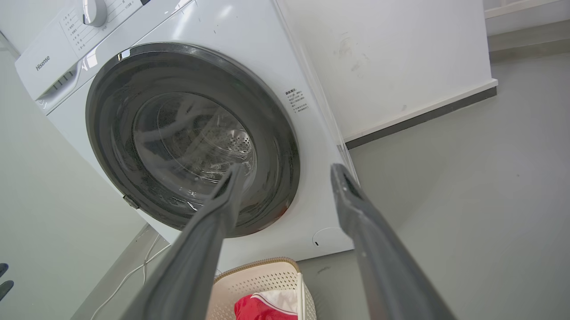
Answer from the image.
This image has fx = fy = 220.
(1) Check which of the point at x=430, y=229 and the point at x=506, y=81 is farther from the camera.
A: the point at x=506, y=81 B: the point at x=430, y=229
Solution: A: the point at x=506, y=81
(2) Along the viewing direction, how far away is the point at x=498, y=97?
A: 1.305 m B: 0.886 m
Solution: B: 0.886 m
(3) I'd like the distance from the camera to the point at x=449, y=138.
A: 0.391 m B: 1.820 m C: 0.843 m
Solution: C: 0.843 m
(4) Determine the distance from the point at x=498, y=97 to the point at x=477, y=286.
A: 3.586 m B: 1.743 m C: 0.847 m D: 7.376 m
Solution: C: 0.847 m
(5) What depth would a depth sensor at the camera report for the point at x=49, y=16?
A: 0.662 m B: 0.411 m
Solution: B: 0.411 m
